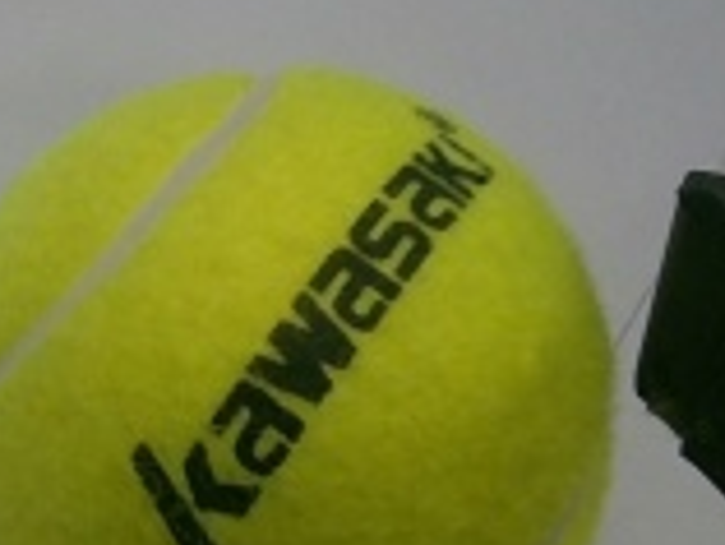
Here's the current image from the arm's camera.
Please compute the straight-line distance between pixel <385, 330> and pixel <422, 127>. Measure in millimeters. Estimated: 20 millimeters.
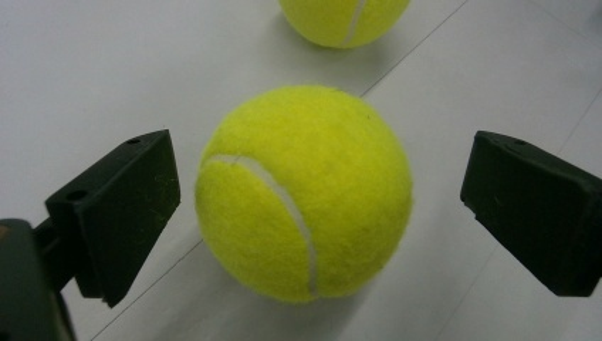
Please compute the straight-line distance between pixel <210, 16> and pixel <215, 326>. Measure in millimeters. Estimated: 151 millimeters.
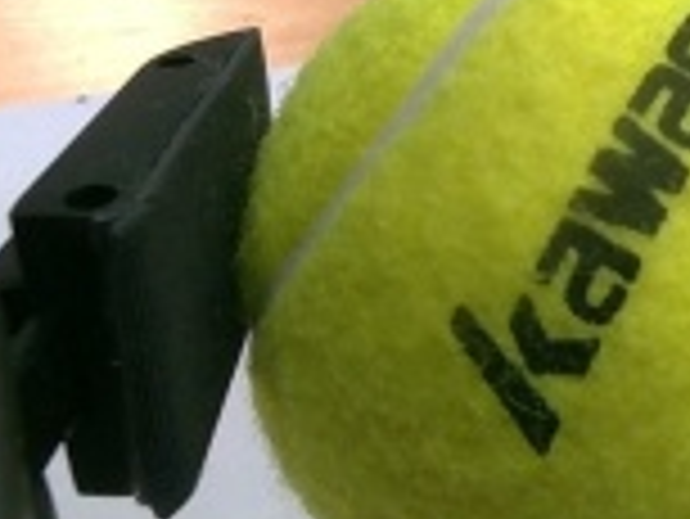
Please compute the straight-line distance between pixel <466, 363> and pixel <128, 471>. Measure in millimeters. Estimated: 31 millimeters.
